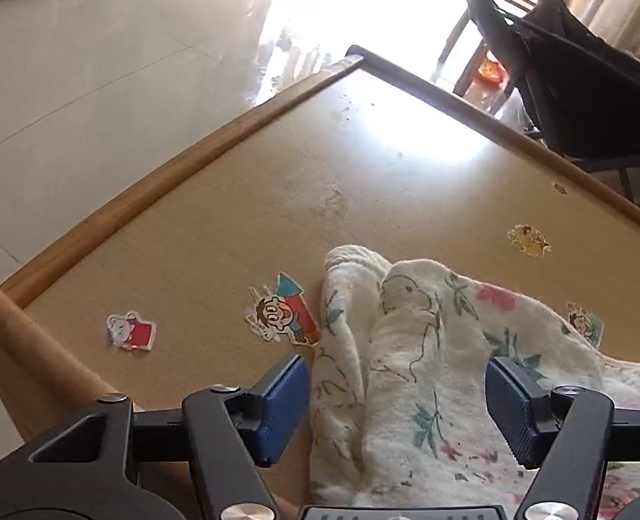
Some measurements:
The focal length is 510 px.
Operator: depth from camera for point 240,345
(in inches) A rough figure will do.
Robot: Around 8 in.
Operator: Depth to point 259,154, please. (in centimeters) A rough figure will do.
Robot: Around 29 cm.
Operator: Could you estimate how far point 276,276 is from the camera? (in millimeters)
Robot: Around 236 mm.
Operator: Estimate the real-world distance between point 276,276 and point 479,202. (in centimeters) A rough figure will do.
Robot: Around 17 cm.
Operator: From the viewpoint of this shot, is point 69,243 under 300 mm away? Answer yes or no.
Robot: Yes.
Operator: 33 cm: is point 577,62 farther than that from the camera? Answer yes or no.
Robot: Yes.
